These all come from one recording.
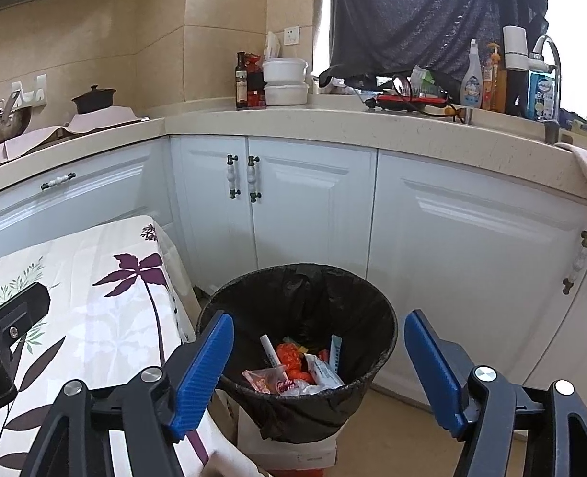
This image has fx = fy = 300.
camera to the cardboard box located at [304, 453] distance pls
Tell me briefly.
Looks like 434 millimetres.

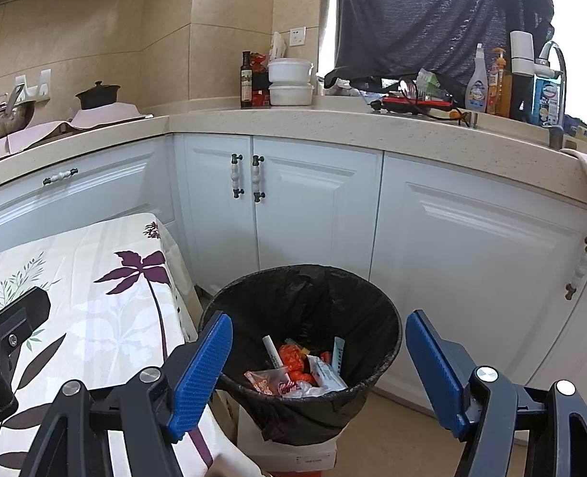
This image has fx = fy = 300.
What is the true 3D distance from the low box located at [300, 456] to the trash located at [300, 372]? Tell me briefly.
That's roughly 183 millimetres.

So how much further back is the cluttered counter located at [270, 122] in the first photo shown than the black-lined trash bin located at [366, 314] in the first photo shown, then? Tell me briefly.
It's 169 millimetres farther away.

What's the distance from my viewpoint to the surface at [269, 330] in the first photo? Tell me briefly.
Roughly 507 millimetres from the viewpoint.

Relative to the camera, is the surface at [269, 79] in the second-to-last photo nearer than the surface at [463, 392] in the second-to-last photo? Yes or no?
No

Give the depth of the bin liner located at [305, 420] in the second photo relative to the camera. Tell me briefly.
It's 288 millimetres away.

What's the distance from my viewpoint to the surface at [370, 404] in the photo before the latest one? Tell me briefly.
Depth: 794 millimetres.

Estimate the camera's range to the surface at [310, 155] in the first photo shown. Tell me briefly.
It's roughly 602 millimetres from the lens.

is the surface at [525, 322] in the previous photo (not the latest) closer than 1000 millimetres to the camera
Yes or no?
Yes

